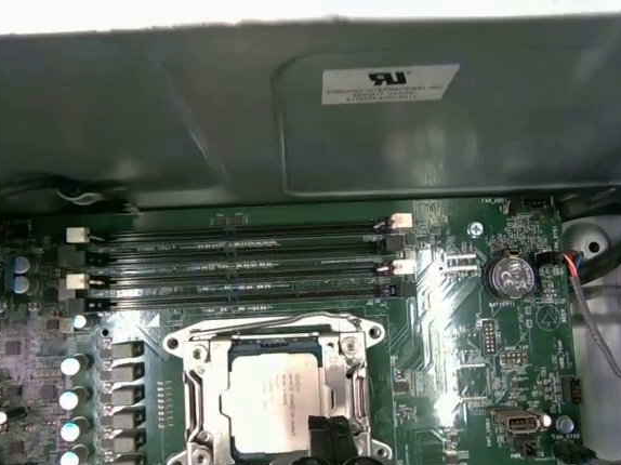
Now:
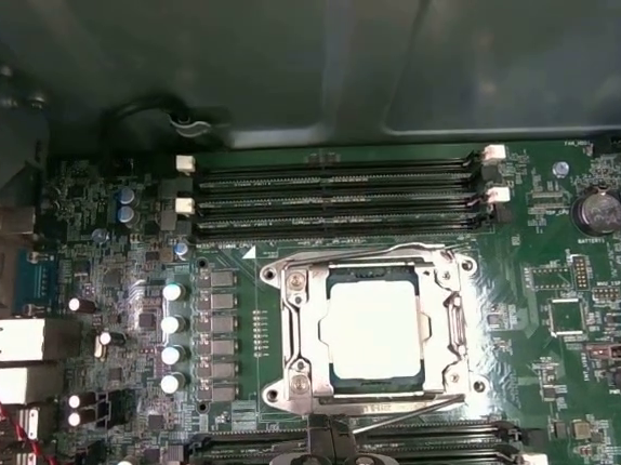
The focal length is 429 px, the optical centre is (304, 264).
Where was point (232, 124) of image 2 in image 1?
[129, 188]
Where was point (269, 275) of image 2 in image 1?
[173, 344]
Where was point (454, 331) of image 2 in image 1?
[358, 402]
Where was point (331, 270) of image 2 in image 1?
[234, 342]
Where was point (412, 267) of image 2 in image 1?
[316, 338]
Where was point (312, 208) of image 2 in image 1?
[216, 274]
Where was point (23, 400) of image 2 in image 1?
out of view
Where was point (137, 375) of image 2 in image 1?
[40, 448]
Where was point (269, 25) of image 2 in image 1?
[122, 131]
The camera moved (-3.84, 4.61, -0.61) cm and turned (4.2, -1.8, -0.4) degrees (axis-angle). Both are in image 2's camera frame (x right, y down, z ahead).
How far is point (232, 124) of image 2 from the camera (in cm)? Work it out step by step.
In image 1: (129, 188)
Lens distortion: small
Without the rotation = (129, 188) rotated by (-4.2, 1.8, 0.4) degrees = (147, 220)
Parallax in y = 220 - 124 = 96 px
Pixels from centre = 220 - 264 = -44 px
Depth = (focal length · move down - pixels from centre · move ahead) / parallax = (429 · 4.61 - (-44) · (-0.61)) / 96 = (1977.69 - 26.84) / 96 = 1950.85 / 96 = 20.3 cm
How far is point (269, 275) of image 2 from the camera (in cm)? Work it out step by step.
In image 1: (173, 344)
Lens distortion: small
Without the rotation = (173, 344) rotated by (-4.2, 1.8, 0.4) degrees = (185, 375)
Parallax in y = 375 - 275 = 100 px
Pixels from centre = 375 - 264 = 111 px
Depth = (focal length · move down - pixels from centre · move ahead) / parallax = (429 · 4.61 - 111 · (-0.61)) / 100 = (1977.69 - (-67.71)) / 100 = 2045.4 / 100 = 20.5 cm
